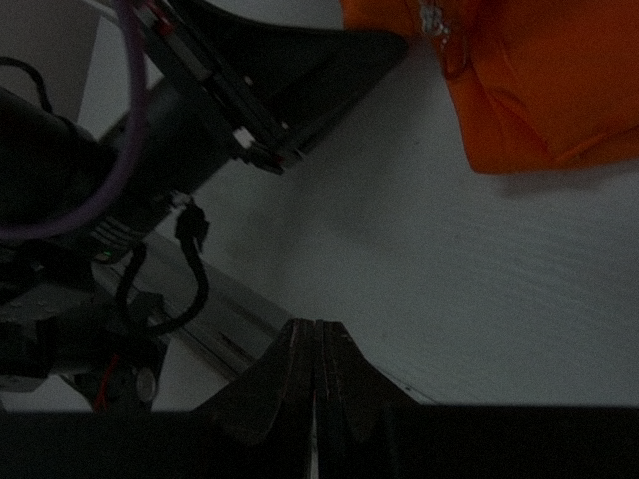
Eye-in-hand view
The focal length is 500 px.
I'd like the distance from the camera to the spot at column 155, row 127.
250 mm
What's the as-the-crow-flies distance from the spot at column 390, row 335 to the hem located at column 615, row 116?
144 mm
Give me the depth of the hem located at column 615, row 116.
180 mm
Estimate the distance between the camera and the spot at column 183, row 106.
245 mm
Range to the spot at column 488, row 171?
217 mm
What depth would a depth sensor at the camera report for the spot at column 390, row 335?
263 mm
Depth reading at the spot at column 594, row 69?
187 mm
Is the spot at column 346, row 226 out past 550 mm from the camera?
No
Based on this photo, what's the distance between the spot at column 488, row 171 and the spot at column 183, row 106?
148 mm
